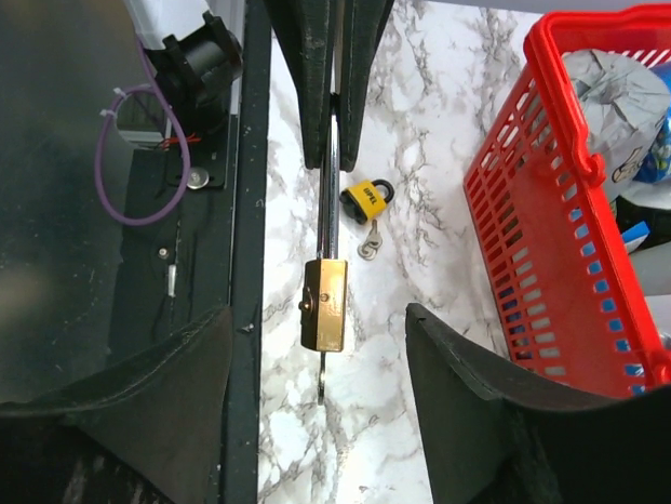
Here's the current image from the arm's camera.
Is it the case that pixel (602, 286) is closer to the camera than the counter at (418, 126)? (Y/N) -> Y
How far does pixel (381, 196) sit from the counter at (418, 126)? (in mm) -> ~128 millimetres
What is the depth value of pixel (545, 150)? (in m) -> ~0.377 metres
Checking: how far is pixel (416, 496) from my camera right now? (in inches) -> ~17.4 inches
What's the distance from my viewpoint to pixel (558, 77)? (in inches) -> ~13.1 inches
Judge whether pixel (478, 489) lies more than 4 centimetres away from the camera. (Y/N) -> Y
